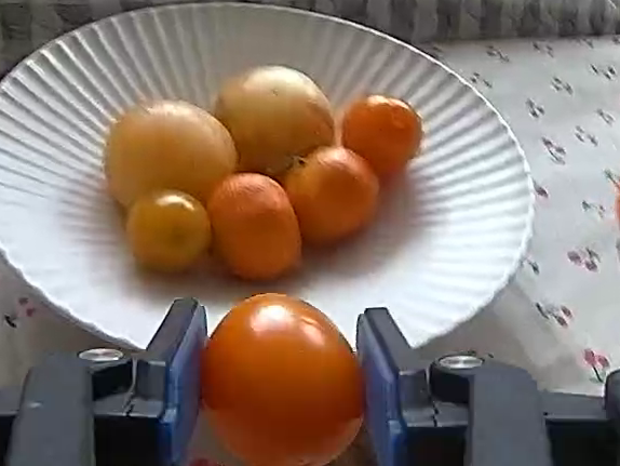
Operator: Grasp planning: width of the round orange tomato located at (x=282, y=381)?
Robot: 1.1 inches.
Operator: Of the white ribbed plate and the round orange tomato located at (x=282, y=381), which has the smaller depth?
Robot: The round orange tomato.
